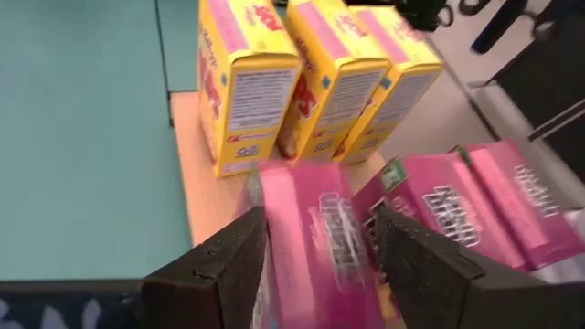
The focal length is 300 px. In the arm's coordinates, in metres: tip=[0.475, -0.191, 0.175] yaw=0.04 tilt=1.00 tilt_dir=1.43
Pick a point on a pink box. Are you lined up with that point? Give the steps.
Pink box: at (314, 238)
Going straight down, the gripper lands at: (320, 221)
Gap right in the picture ≈ -0.003 m
Gap up in the picture ≈ -0.007 m
Picture right, in the arm's axes = (cos(yaw), sin(yaw)) = (cos(0.04), sin(0.04)) = (0.999, 0.040)
Picture up, in the arm's axes = (-sin(yaw), cos(yaw)) = (-0.040, 0.999)
Move = gap right × picture right + gap up × picture up = -0.003 × (0.999, 0.040) + (-0.007) × (-0.040, 0.999) = (-0.003, -0.007) m
New position = tip + move = (0.475, -0.191) + (-0.003, -0.007) = (0.472, -0.198) m
Length of the move = √((-0.003)² + (-0.007)²) = 0.008 m
Lined up (within 0.02 m)? 0.008 < 0.02, so yes
